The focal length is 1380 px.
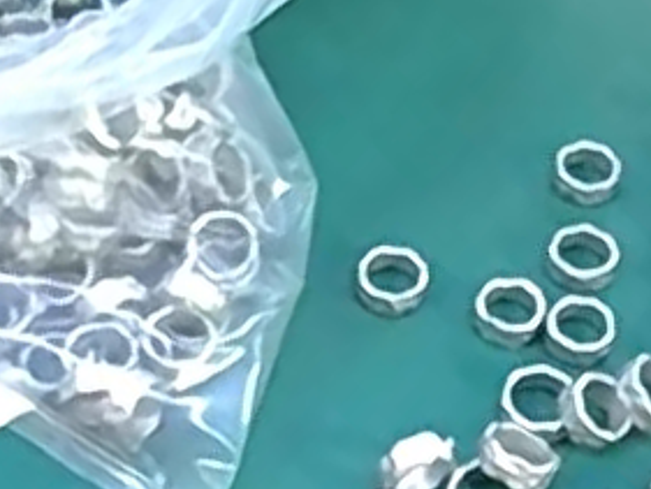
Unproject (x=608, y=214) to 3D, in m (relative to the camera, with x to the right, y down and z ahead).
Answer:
(0.089, -0.010, 0.431)

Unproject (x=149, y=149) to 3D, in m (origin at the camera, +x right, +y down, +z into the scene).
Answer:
(-0.051, -0.028, 0.408)

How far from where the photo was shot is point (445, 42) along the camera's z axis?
0.48 m

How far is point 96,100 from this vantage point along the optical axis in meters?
0.37

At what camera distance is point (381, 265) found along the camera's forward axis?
1.343 ft

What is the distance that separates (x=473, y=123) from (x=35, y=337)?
0.16m

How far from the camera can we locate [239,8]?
373mm

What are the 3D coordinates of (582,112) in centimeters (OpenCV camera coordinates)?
(8.7, -4.5, 46.3)

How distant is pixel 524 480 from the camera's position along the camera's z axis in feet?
1.17

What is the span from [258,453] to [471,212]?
0.363 feet

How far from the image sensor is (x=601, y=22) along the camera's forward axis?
1.618ft

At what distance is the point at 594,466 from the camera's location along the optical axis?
0.37 m

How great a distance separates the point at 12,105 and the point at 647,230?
19.6 centimetres

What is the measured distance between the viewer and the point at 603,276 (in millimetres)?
410

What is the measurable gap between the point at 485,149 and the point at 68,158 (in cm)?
13.6

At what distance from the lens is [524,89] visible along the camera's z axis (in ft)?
1.54

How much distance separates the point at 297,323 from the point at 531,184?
0.308 feet
